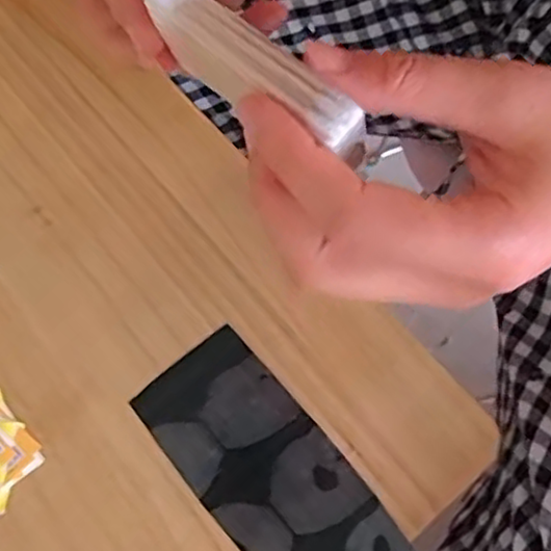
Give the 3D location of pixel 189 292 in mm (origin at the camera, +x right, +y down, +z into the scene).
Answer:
(-42, 8, 353)

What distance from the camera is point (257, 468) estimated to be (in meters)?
0.329

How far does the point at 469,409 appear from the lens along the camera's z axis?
1.110 feet

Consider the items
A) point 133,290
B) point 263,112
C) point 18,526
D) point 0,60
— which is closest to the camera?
point 263,112

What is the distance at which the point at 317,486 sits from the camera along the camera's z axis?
0.328m

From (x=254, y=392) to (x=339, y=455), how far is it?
0.159 feet

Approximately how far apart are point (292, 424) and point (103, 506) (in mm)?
92

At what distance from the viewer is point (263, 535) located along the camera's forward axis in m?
0.320

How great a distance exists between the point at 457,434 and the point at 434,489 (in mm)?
27

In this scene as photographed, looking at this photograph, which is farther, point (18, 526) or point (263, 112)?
point (18, 526)

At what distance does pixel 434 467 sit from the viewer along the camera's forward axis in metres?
0.328

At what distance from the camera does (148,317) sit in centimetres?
34.7

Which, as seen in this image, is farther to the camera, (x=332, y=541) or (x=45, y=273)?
(x=45, y=273)

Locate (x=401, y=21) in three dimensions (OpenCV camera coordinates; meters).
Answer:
(0.071, -0.144, 0.411)

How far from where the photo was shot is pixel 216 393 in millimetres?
338

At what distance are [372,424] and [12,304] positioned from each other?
0.593 ft

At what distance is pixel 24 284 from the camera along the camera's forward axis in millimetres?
350

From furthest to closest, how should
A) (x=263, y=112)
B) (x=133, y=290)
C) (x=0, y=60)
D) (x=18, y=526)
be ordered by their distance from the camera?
(x=0, y=60), (x=133, y=290), (x=18, y=526), (x=263, y=112)

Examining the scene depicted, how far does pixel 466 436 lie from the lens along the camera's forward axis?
33.2 centimetres

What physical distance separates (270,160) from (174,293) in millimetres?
169

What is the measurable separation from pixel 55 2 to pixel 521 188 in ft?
1.034

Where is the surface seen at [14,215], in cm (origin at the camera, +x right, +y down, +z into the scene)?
(-13.2, -3.0, 36.3)
